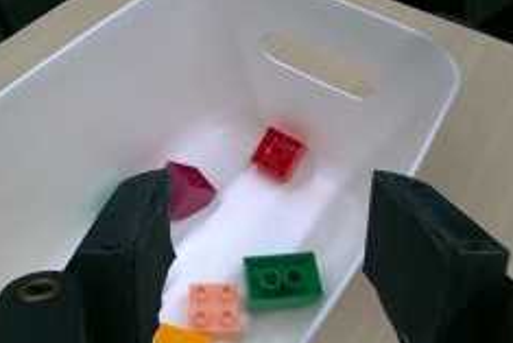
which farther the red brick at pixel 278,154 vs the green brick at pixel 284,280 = red brick
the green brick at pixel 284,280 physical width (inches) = 2
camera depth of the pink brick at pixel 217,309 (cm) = 30
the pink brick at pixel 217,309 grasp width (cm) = 3
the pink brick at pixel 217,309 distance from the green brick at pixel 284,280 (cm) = 5
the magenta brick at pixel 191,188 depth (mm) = 334
